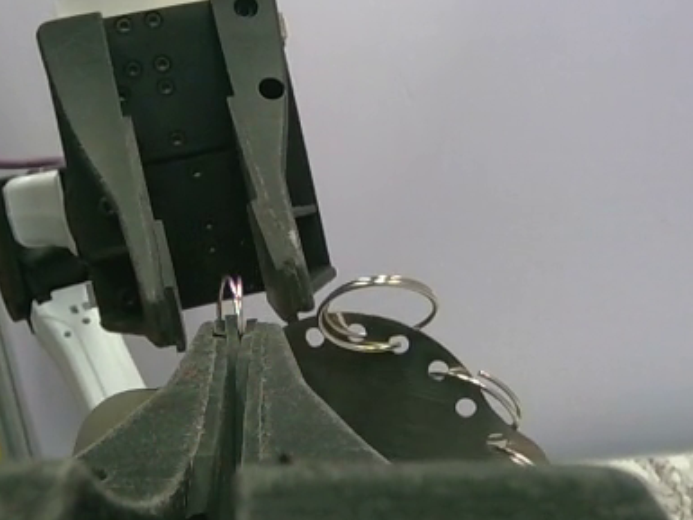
Query: When you look at this photo, can you tell me which of the two, pixel (233, 245) or pixel (440, 98), is positioned farther away from the camera that took it?
Result: pixel (440, 98)
Query: What distance separates pixel (319, 0) from the camera (centimetres)? Just the number.
Result: 68.0
Query: What's the camera's distance to pixel (535, 229) (centimetres)? Just the number.
Result: 74.6
Query: Say which is more distant from the camera: pixel (58, 78) or pixel (465, 103).
Result: pixel (465, 103)
Query: Give me the depth of pixel (276, 101). I need it in centimetres. Just the number.
Result: 21.0
Query: What distance separates pixel (276, 101) from pixel (465, 103) (centimetres)? Just the number.
Result: 53.1
Query: Estimate the distance that separates pixel (233, 245) and pixel (319, 0). I need it in centimetres. Just the number.
Result: 50.9
Query: If you measured straight from pixel (58, 78) to pixel (535, 229) with a ruler, what would you get (centimetres)? Just the number.
Result: 60.9
